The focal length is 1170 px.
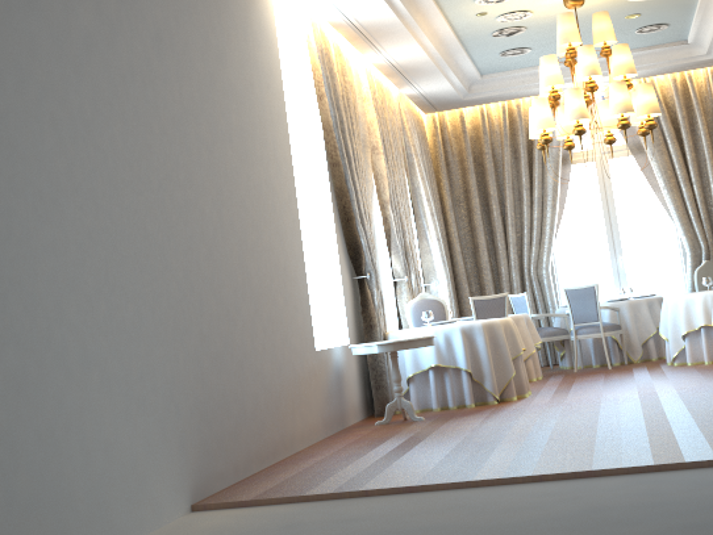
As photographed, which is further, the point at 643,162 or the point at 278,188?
the point at 643,162

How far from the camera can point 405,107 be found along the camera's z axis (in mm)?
16578

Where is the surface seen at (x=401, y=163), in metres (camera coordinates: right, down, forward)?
(0.59, -1.37, 15.33)

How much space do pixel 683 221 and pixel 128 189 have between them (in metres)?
12.1

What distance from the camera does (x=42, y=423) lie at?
214 inches

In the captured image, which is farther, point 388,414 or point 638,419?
point 388,414

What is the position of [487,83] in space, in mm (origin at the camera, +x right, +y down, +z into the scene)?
(1930, -2722, 17179)

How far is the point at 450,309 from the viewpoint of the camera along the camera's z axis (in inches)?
611

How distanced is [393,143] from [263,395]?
22.4ft

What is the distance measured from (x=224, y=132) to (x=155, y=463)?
9.64 ft

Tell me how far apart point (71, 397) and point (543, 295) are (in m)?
12.6

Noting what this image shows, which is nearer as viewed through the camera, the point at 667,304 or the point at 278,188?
the point at 278,188

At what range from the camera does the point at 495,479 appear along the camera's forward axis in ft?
22.1

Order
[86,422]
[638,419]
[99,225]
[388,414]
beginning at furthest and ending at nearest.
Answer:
1. [388,414]
2. [638,419]
3. [99,225]
4. [86,422]

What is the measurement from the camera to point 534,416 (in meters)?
10.2

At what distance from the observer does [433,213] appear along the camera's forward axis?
16.6 m

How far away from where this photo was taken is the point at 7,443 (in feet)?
16.7

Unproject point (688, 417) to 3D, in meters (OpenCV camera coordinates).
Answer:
(2.39, 1.07, 8.67)

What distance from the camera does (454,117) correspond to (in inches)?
718

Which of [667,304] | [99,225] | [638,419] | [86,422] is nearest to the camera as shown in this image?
[86,422]

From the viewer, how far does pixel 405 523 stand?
5.84 metres

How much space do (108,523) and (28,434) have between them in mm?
914

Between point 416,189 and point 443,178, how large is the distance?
1.52 meters
